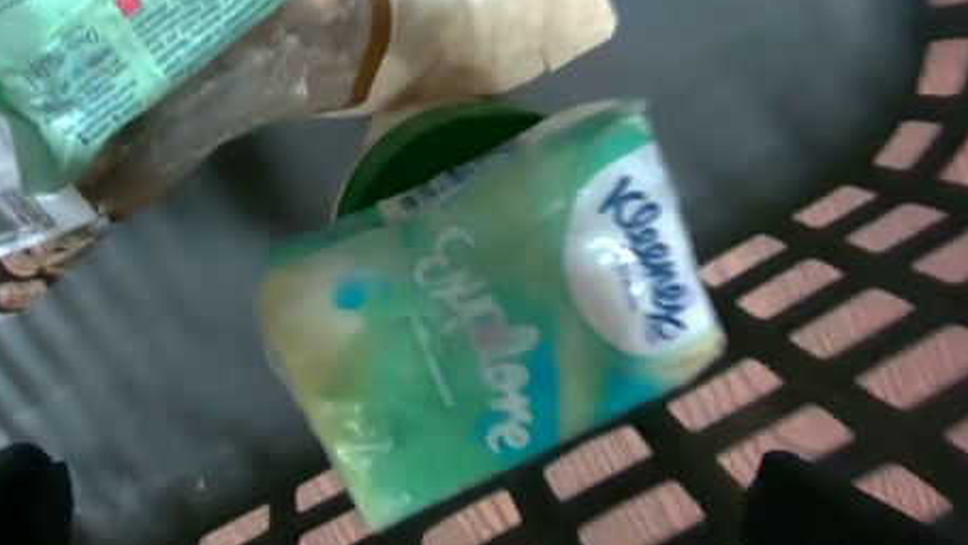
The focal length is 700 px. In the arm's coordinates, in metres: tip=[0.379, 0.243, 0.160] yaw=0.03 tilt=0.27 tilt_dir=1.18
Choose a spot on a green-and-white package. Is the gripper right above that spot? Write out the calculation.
Green-and-white package: at (490, 313)
Going straight down, the gripper lands at: (368, 404)
Error right in the image ≈ 0.022 m
Error up in the image ≈ 0.016 m
Image right, in the arm's axes = (cos(yaw), sin(yaw)) = (cos(0.03), sin(0.03)) = (1.000, 0.030)
Image up, in the arm's axes = (-sin(yaw), cos(yaw)) = (-0.030, 1.000)
Move = error right × image right + error up × image up = 0.022 × (1.000, 0.030) + 0.016 × (-0.030, 1.000) = (0.022, 0.017) m
Target = tip + move = (0.379, 0.243) + (0.022, 0.017) = (0.401, 0.260) m
Length of the move = √(0.022² + 0.017²) = 0.028 m
Lined up (within 0.02 m)? 0.028 ≥ 0.02, so no
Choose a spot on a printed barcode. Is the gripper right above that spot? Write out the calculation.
Printed barcode: at (7, 216)
Going straight down, the gripper lands at: (368, 404)
Error right in the image ≈ -0.090 m
Error up in the image ≈ 0.019 m
Image right, in the arm's axes = (cos(yaw), sin(yaw)) = (cos(0.03), sin(0.03)) = (1.000, 0.030)
Image up, in the arm's axes = (-sin(yaw), cos(yaw)) = (-0.030, 1.000)
Move = error right × image right + error up × image up = -0.090 × (1.000, 0.030) + 0.019 × (-0.030, 1.000) = (-0.091, 0.016) m
Target = tip + move = (0.379, 0.243) + (-0.091, 0.016) = (0.288, 0.259) m
Length of the move = √((-0.091)² + 0.016²) = 0.092 m
Lined up (within 0.02 m)? 0.092 ≥ 0.02, so no
